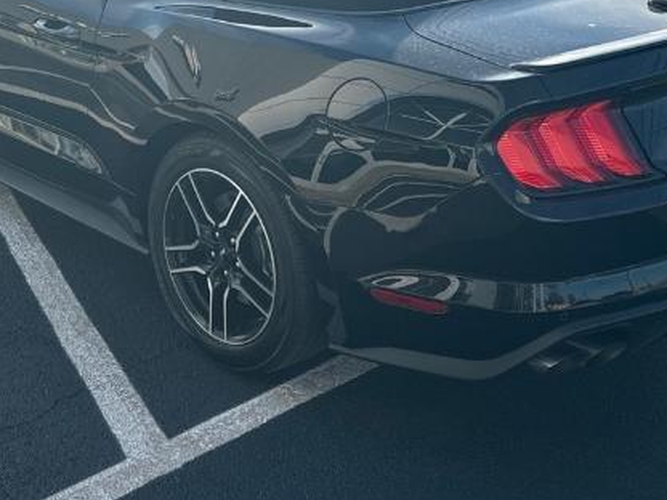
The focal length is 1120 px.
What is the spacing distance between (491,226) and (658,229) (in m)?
0.43

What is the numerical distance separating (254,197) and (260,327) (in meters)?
0.41

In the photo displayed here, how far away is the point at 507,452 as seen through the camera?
3131 mm

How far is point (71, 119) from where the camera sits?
147 inches

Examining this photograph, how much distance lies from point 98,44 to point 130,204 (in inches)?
20.8

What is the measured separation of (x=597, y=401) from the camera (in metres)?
3.36

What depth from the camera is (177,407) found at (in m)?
3.33

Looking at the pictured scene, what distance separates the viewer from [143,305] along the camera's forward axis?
3880mm

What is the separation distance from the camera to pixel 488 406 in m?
3.34

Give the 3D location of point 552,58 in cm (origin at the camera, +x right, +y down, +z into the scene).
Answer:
(54, -48, 274)

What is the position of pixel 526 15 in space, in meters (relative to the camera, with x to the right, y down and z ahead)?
(0.54, -0.65, 3.05)

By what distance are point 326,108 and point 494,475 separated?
1069 millimetres

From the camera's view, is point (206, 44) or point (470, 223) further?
point (206, 44)

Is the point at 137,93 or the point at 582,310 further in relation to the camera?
the point at 137,93

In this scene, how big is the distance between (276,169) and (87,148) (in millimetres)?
978

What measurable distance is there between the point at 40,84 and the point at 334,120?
143 cm

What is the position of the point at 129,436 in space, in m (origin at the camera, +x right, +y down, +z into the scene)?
(-0.57, 0.52, 3.20)

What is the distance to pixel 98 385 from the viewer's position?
3434 millimetres

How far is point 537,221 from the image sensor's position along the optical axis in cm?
265

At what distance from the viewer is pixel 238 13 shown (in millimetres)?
3215

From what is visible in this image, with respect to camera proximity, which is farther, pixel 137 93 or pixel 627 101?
pixel 137 93
